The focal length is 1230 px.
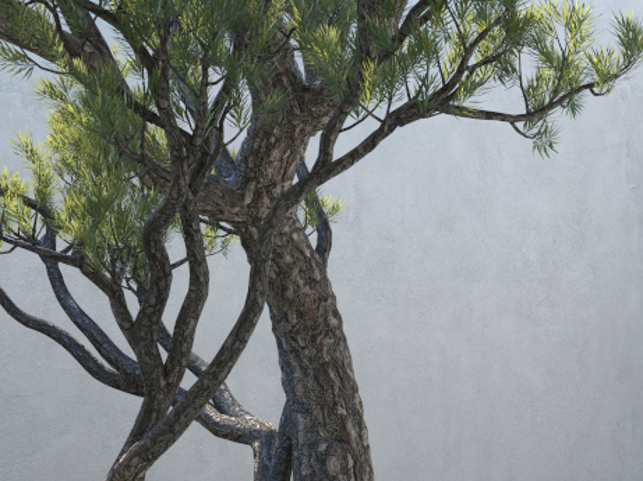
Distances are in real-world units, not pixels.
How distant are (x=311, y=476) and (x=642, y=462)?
3969 mm

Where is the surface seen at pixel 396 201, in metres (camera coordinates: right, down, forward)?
(0.32, -0.17, 5.26)

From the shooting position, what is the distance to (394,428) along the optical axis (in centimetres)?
522

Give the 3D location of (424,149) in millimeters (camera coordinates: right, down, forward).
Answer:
(445, -391, 5311)

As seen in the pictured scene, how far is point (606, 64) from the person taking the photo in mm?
1207

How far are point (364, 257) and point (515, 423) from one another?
3.37 feet

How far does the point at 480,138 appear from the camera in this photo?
541 centimetres

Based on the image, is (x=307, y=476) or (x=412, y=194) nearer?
(x=307, y=476)

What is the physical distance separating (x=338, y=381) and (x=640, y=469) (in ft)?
12.9

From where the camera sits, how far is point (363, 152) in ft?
4.43

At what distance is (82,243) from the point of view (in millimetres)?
1607

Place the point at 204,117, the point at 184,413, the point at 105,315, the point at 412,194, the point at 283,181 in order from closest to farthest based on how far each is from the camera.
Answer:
the point at 204,117 → the point at 184,413 → the point at 283,181 → the point at 105,315 → the point at 412,194

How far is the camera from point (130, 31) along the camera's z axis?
1.39 m

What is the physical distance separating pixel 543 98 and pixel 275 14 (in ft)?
1.31

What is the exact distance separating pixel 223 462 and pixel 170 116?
3.75 meters

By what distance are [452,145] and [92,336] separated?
3190 millimetres

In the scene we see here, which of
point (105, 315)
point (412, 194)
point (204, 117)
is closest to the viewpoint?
point (204, 117)

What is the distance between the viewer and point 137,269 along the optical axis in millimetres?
2431

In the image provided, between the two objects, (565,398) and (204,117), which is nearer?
(204,117)

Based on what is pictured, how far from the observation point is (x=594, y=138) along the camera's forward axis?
18.4ft

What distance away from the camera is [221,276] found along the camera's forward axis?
4998mm

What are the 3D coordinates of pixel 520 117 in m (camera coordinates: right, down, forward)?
(0.21, -0.13, 1.29)

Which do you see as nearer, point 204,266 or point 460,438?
point 204,266
